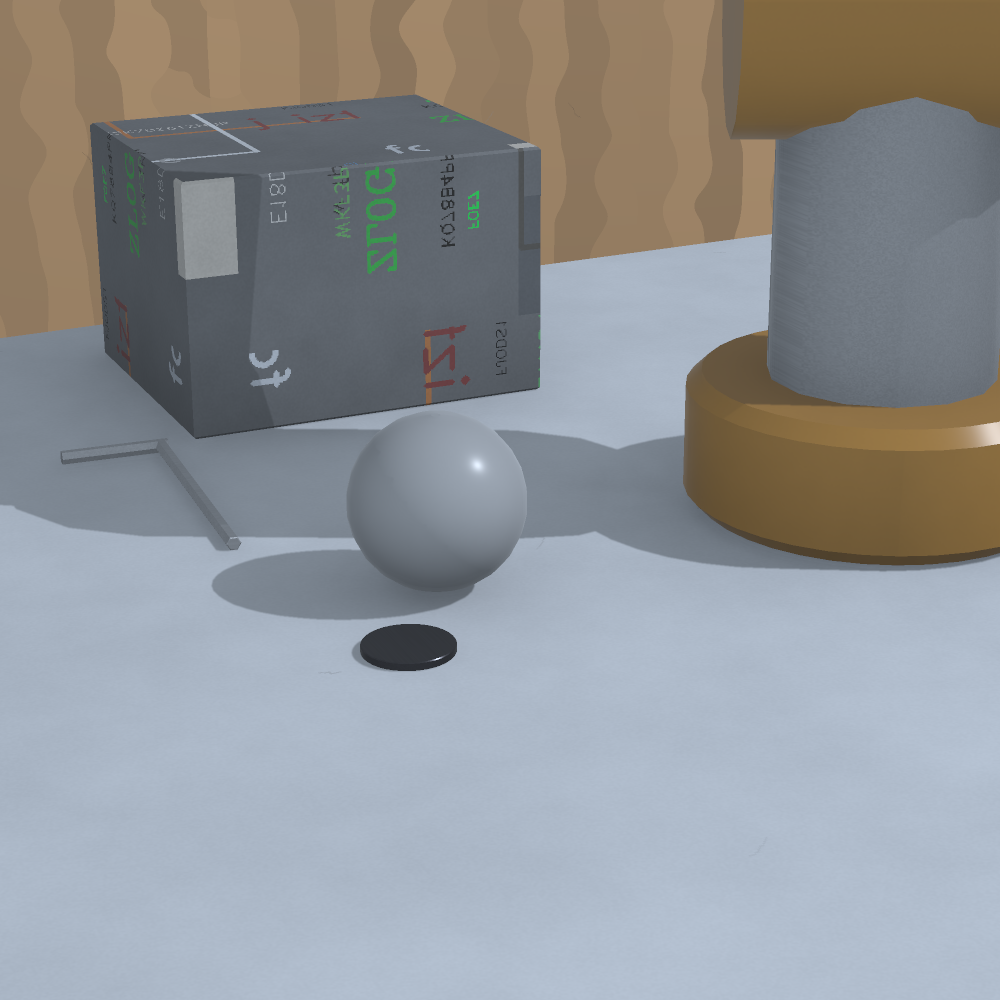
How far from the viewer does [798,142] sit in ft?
1.814

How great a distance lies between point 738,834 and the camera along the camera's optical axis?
43.1cm

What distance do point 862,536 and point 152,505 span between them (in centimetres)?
18.5

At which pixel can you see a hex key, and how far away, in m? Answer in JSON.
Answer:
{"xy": [173, 465], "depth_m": 0.617}

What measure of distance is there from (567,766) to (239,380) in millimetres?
225

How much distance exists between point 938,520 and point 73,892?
0.779 ft

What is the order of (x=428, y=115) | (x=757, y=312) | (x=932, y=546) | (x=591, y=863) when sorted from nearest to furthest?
(x=591, y=863) → (x=932, y=546) → (x=428, y=115) → (x=757, y=312)

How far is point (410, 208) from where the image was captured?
0.651m

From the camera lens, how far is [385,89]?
114.5cm

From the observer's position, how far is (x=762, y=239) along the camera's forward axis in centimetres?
86.0

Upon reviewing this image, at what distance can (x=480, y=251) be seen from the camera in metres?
0.665

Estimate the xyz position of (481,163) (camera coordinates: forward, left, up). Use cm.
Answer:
(65.6, 0.5, 9.7)

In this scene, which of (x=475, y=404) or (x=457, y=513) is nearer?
(x=457, y=513)

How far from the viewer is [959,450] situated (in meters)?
0.543

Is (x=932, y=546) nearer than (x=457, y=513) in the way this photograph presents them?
No

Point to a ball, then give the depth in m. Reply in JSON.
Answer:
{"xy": [436, 501], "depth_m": 0.517}

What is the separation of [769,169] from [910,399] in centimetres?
72.6

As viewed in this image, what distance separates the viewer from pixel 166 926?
40.1cm

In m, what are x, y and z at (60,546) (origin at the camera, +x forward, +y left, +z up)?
(0.570, 0.110, -0.012)
